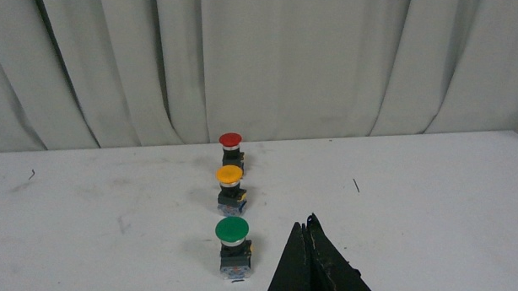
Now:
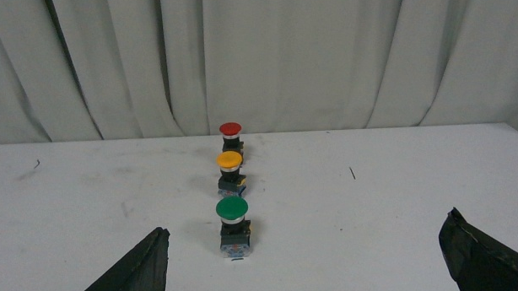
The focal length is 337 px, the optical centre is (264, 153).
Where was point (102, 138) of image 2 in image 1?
[99, 147]
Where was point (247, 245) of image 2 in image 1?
[248, 267]
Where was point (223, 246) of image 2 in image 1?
[223, 268]
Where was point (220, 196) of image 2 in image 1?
[220, 212]
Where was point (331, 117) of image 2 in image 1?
[334, 125]
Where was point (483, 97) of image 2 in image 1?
[491, 104]
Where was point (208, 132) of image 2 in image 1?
[208, 140]
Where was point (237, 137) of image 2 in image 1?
[237, 149]
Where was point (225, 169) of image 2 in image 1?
[225, 185]
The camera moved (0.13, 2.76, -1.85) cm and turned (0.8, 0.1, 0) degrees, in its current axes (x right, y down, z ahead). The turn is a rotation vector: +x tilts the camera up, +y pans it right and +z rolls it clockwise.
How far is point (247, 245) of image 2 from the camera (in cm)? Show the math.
In image 1: (248, 267)
Lens distortion: small
With the camera's turn undone = (248, 267) rotated by (-0.8, -0.1, 0) degrees = (247, 272)
Disparity in y = 272 - 245 = 27 px
Pixels from centre = 272 - 153 = 119 px
Depth = (focal length * move down - pixels from centre * move ahead) / disparity = (337 * 2.76 - 119 * (-1.85)) / 27 = (930.12 - (-220.15)) / 27 = 1150.27 / 27 = 42.6 cm
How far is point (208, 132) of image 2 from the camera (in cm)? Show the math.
In image 1: (208, 140)
Lens distortion: small
With the camera's turn undone = (208, 140) rotated by (-0.8, -0.1, 0) degrees = (207, 145)
Disparity in y = 145 - 132 = 13 px
Pixels from centre = 145 - 153 = -8 px
Depth = (focal length * move down - pixels from centre * move ahead) / disparity = (337 * 2.76 - (-8) * (-1.85)) / 13 = (930.12 - 14.8) / 13 = 915.32 / 13 = 70.4 cm
